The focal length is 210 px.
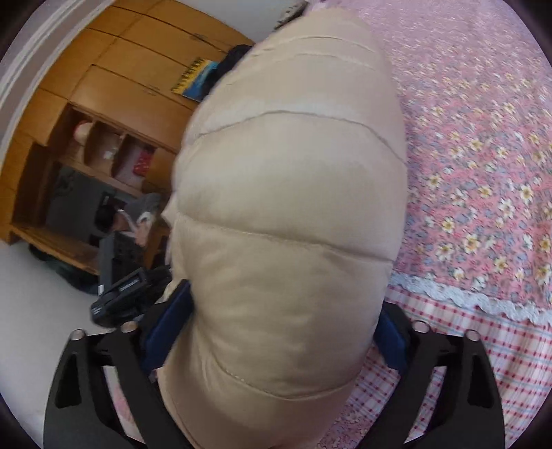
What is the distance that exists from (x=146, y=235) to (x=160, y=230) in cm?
10.0

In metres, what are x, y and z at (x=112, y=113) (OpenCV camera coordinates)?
(-1.482, -1.051, 1.326)

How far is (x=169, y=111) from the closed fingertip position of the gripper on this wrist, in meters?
2.092

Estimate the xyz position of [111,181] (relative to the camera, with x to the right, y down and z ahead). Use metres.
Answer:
(-1.795, -0.515, 1.827)

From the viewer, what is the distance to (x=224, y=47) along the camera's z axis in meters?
1.635

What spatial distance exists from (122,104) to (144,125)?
13.52 inches

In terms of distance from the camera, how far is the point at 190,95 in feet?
5.195

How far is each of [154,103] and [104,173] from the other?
981 millimetres

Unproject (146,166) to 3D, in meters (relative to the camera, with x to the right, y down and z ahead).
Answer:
(-1.327, -0.644, 1.870)

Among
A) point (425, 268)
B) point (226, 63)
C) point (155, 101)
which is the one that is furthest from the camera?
point (155, 101)

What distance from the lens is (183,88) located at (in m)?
1.545

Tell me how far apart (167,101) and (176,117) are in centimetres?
20.0

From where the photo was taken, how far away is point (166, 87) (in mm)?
1504

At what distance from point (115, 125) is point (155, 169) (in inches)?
25.26

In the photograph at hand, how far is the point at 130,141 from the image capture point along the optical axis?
1727 mm

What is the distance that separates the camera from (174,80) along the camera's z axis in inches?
59.86

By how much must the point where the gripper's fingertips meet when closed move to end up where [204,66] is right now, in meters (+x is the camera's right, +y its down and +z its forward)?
(-0.684, -1.608, 1.433)

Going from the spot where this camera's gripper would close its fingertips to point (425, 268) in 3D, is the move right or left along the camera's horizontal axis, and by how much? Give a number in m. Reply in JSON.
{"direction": "right", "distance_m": 0.094}

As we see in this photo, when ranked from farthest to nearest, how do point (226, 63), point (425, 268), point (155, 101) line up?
point (155, 101) → point (226, 63) → point (425, 268)

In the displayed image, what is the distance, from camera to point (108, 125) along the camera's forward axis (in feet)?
4.961

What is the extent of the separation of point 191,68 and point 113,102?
81.5cm

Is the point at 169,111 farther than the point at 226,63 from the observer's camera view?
Yes

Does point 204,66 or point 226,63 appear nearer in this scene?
point 226,63

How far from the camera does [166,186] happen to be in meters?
1.917

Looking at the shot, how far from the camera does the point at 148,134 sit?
5.177 feet
